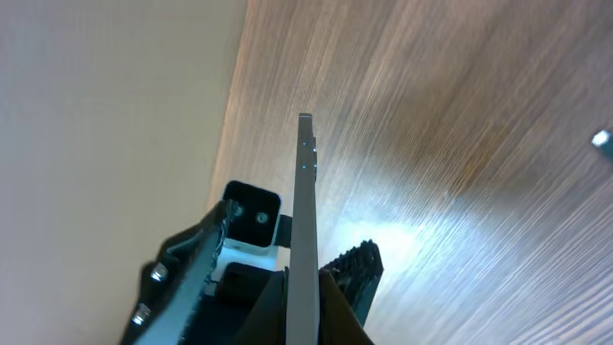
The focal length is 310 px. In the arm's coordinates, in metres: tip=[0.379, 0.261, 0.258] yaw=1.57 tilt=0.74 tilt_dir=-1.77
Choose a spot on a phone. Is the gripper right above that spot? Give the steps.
Phone: pixel (305, 193)
Going straight down, the gripper lands at: (498, 148)
Gap right in the picture ≈ -0.015 m
Gap up in the picture ≈ 0.022 m, after correcting for the viewing angle (in raw pixels, the point is below the landing spot)
Picture right, in the arm's axes = (cos(yaw), sin(yaw)) = (cos(1.57), sin(1.57)) = (0.001, 1.000)
Picture up, in the arm's axes = (-sin(yaw), cos(yaw)) = (-1.000, 0.001)
Move = gap right × picture right + gap up × picture up = -0.015 × (0.001, 1.000) + 0.022 × (-1.000, 0.001) = (-0.022, -0.015) m
Goal = tip + move = (0.379, 0.261) + (-0.022, -0.015) = (0.357, 0.246) m
Distance to move = √((-0.022)² + (-0.015)²) = 0.027 m
Lined up (within 0.02 m)? 0.027 ≥ 0.02, so no
